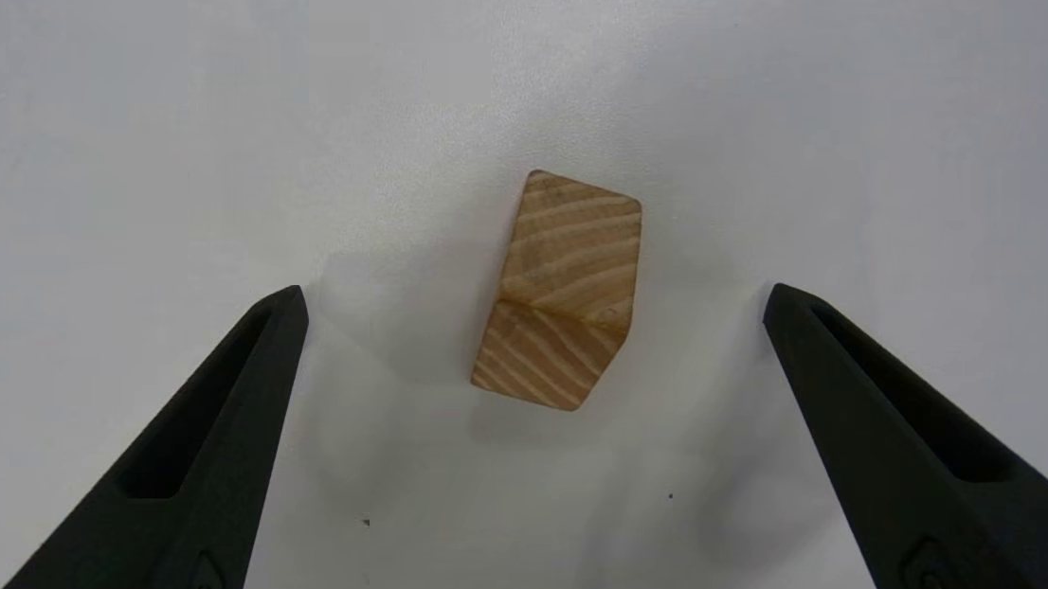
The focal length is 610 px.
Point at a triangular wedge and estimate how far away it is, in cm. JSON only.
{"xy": [561, 290], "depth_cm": 10.9}
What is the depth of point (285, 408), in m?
0.108
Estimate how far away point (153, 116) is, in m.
0.125
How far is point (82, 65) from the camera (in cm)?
12.3
